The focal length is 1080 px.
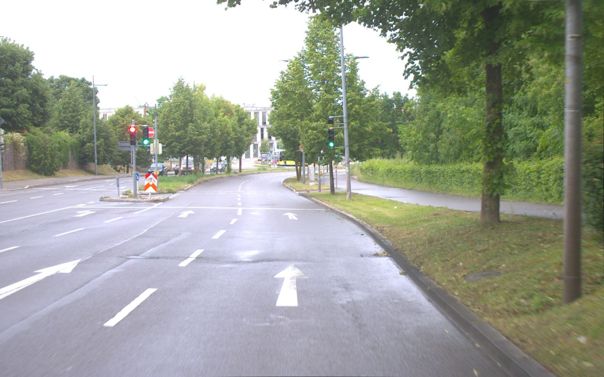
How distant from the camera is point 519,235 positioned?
14.9m

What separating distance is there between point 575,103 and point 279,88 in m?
21.8

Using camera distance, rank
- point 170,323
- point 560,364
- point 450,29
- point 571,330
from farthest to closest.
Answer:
point 450,29 > point 170,323 > point 571,330 > point 560,364

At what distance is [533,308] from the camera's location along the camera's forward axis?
35.1ft

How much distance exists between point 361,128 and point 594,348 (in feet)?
148

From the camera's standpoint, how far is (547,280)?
1134cm

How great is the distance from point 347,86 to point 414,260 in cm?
3712

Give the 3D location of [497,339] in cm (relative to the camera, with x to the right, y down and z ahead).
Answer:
(167, 130, 910)

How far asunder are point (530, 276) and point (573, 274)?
2.53ft

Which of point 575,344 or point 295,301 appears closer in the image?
point 575,344

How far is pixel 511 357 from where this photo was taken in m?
8.32

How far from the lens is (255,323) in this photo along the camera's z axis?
35.2ft

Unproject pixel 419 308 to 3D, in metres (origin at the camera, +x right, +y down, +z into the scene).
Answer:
(1.30, 1.35, 11.76)

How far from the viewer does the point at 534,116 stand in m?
45.8

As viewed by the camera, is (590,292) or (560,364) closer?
(560,364)

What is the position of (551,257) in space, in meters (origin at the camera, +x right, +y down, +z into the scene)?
(2.90, 0.84, 12.43)

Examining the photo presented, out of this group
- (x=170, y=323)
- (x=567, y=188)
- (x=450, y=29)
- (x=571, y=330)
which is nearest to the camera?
(x=571, y=330)

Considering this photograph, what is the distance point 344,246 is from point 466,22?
6.31 m

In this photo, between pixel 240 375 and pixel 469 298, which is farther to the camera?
pixel 469 298

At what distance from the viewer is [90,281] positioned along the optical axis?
14.0 metres

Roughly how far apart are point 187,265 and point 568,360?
9476mm

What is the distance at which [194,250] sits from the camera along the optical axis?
62.0 ft

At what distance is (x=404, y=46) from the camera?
55.9 ft
